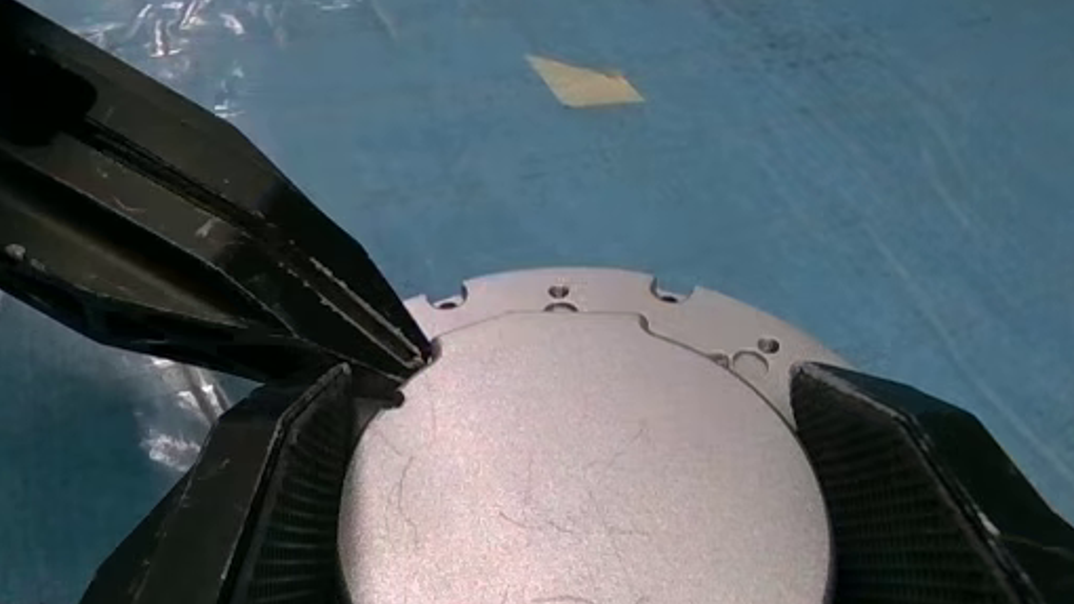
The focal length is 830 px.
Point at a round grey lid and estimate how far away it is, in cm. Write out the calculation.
Position in the image: (586, 554)
Endpoints: (341, 544), (827, 521)
Span in pixels = sqrt((827 - 341)^2 + (544 - 521)^2) = 487 px
Actual span: about 5.1 cm
Distance = focal length * actual span / span in pixels = 830 * 5.1 / 487 = 8.7 cm
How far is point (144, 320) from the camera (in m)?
0.101
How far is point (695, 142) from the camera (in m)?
0.227
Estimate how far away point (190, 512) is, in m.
0.071
